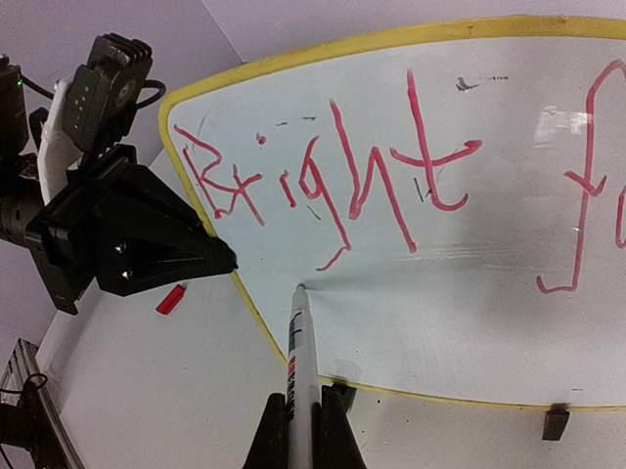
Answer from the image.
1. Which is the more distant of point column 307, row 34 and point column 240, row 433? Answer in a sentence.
I think point column 307, row 34.
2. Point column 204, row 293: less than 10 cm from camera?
Nope
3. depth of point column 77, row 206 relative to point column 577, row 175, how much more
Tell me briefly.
6.2 cm farther.
